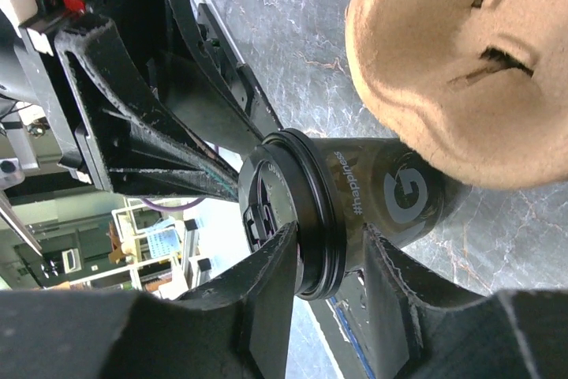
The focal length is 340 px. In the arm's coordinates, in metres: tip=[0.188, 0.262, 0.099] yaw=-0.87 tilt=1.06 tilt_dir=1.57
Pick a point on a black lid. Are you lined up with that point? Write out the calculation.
Black lid: at (289, 193)
Going straight down, the gripper lands at: (329, 229)
Error right in the image ≈ -0.015 m
Error up in the image ≈ 0.014 m
Image right, in the arm's axes = (cos(yaw), sin(yaw)) = (cos(-0.87), sin(-0.87)) = (0.645, -0.764)
Image up, in the arm's axes = (-sin(yaw), cos(yaw)) = (0.764, 0.645)
Move = error right × image right + error up × image up = -0.015 × (0.645, -0.764) + 0.014 × (0.764, 0.645) = (0.001, 0.020) m
Target = tip + move = (0.188, 0.262) + (0.001, 0.020) = (0.189, 0.282) m
Distance to move = √(0.001² + 0.020²) = 0.02002 m
Lined up (within 0.02 m)? 0.02002 ≥ 0.02, so no
